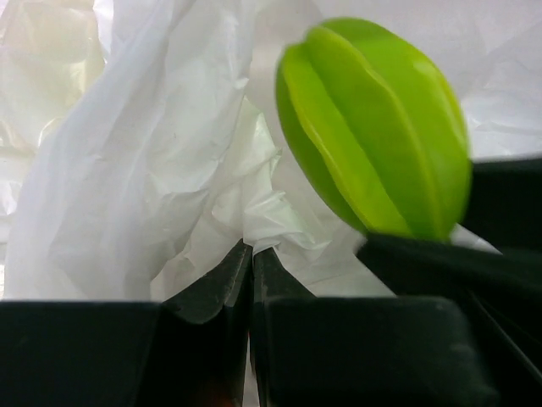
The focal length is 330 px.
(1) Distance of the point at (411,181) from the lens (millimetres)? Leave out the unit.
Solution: 110
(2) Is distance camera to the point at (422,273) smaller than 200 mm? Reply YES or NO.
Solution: YES
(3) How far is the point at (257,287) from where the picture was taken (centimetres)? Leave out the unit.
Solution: 9.2
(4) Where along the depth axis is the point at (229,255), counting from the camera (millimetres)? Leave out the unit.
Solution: 120
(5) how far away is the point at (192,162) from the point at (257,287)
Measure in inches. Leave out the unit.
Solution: 4.0
